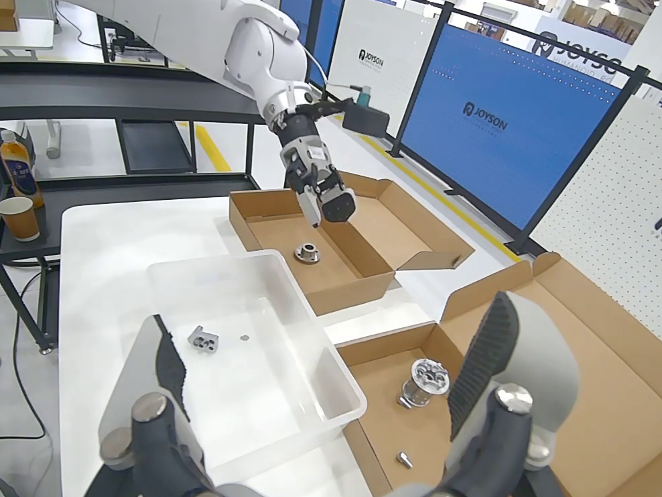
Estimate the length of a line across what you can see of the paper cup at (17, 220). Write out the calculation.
True size ≈ 11.2 cm
Opposite edges: (12, 197), (23, 241)
Apparent size = √((23 - 12)² + (241 - 197)²) = 45 px
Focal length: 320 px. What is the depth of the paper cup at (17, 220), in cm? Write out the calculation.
Distance = focal length × true size / apparent size = 320 × 11.2 / 45 = 79.6 cm
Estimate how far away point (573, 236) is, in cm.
177.0
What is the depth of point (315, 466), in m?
0.389
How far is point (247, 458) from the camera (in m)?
0.319
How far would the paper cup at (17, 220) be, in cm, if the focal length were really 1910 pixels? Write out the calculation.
Distance = focal length × true size / apparent size = 1910 × 11.2 / 45 = 475.4 cm
